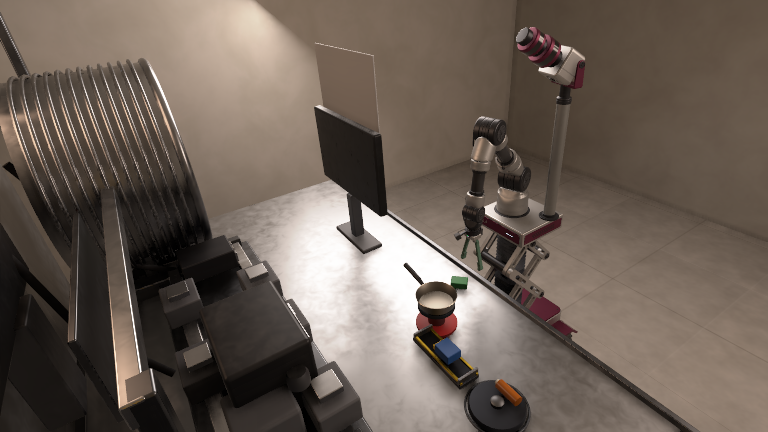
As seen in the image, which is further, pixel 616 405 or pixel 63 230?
pixel 63 230

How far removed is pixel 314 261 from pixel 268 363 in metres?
1.004

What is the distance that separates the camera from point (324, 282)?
203.8cm

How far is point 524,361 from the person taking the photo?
1556 millimetres

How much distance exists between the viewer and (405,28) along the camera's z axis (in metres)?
3.946

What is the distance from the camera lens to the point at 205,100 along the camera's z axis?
10.750ft

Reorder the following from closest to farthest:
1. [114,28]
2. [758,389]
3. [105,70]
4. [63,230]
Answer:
[63,230] → [105,70] → [758,389] → [114,28]

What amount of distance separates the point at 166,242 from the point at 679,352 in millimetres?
2860

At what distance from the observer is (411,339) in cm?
168.8

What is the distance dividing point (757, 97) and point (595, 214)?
138.6 cm

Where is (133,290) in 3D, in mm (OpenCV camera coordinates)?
(-699, 208, 1184)

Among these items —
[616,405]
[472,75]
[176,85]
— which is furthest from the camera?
[472,75]

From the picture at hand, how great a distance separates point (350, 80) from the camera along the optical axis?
73.83 inches

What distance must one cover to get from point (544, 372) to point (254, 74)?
9.837ft

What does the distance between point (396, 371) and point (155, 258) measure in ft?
4.275

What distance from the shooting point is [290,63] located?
3.510m

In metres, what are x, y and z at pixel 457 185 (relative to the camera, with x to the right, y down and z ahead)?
(0.785, -0.326, 4.526)

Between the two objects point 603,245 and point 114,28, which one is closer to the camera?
point 114,28

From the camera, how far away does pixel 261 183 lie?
12.448 feet

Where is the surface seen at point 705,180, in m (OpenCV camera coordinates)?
(2.679, -0.296, 3.533)

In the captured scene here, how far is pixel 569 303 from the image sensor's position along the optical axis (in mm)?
2887

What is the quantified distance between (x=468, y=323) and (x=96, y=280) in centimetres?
135.9

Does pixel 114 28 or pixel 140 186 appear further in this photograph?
pixel 114 28
